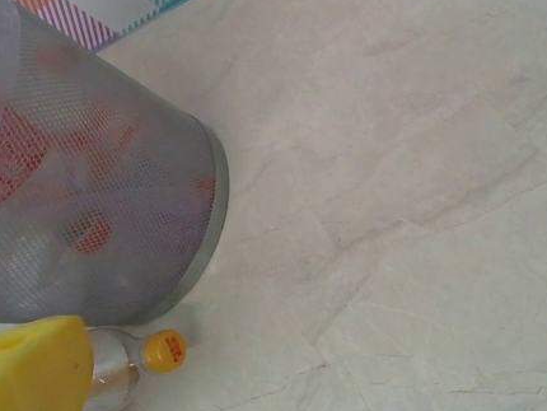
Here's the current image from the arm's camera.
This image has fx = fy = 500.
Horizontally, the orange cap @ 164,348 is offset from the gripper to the left.
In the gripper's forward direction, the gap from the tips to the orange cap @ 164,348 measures 20 centimeters.
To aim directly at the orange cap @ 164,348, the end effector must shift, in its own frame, down.
